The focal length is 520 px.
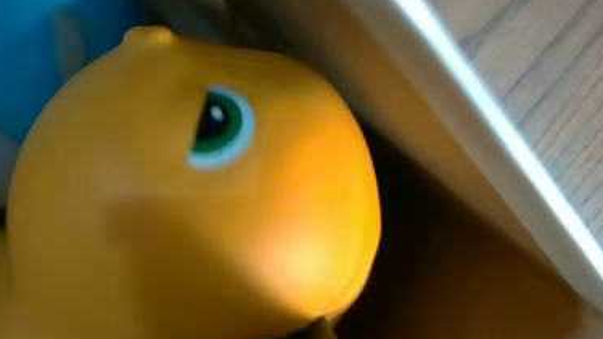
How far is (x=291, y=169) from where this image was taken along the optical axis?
0.299ft

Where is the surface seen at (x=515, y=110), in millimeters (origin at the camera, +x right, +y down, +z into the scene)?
(72, -20, 180)

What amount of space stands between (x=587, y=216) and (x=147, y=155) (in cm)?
18.1

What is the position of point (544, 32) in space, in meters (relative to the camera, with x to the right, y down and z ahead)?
(0.080, -0.045, 0.174)

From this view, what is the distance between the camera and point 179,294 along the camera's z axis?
0.087m

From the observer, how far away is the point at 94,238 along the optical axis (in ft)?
0.282

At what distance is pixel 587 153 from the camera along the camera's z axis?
195 millimetres

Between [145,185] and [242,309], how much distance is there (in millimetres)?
26

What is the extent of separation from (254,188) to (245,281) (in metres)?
0.015

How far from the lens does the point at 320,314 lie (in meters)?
0.091

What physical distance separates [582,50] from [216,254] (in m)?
0.155

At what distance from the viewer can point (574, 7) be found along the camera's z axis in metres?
0.174

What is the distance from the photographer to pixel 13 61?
0.103 metres

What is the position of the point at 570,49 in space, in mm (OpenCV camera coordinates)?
(91, -41, 179)

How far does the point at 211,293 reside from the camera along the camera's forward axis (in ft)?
0.283

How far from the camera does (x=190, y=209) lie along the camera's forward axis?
8.5 cm
